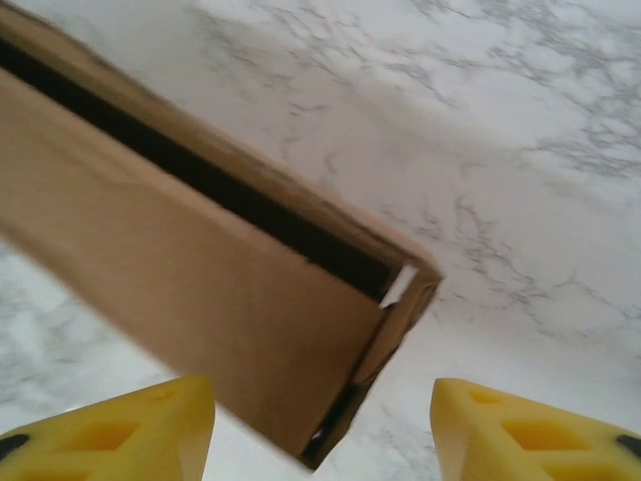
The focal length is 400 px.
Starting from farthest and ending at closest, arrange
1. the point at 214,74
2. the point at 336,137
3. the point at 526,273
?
1. the point at 214,74
2. the point at 336,137
3. the point at 526,273

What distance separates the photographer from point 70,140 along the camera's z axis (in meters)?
0.134

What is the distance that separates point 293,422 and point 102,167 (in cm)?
10.2

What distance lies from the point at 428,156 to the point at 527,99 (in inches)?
3.69

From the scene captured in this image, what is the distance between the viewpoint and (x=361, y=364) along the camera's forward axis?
0.355ft

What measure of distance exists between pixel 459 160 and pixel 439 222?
0.052 m

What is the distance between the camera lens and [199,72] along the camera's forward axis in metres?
0.329

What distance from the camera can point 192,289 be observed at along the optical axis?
0.119m

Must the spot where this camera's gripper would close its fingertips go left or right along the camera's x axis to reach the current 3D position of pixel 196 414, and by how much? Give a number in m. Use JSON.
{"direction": "left", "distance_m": 0.027}

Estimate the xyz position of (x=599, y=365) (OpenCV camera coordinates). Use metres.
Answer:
(0.182, 0.079, 0.254)

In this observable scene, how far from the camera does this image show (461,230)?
11.12 inches

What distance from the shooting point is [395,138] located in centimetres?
30.4

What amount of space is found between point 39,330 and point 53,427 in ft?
0.868

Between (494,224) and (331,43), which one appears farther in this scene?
(331,43)

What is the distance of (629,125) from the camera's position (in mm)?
297

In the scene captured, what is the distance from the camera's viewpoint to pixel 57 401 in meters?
0.265

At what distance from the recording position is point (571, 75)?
31.0 cm

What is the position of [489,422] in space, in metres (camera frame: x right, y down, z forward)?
(0.030, 0.031, 0.069)

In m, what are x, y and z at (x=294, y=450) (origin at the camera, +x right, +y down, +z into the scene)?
(-0.007, 0.055, 0.104)

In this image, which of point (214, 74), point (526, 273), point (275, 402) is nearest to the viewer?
point (275, 402)

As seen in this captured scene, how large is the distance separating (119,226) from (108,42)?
11.88 inches

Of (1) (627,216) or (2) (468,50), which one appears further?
(2) (468,50)

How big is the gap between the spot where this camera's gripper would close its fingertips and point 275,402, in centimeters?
2.1

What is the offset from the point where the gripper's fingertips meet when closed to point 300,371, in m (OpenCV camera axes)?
(-0.006, -0.001, 0.016)

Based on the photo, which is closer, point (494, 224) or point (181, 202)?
point (181, 202)

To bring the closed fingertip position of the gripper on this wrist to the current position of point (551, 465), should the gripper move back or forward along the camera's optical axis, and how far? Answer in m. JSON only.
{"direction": "back", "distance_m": 0.034}

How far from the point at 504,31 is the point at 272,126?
208 millimetres
